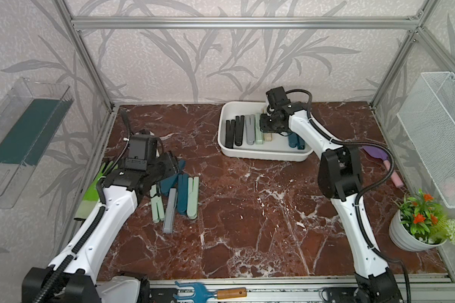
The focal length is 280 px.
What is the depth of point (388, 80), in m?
1.141
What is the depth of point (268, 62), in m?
1.119
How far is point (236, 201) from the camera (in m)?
0.946
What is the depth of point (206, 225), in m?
0.893
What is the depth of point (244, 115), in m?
1.163
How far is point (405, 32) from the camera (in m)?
1.011
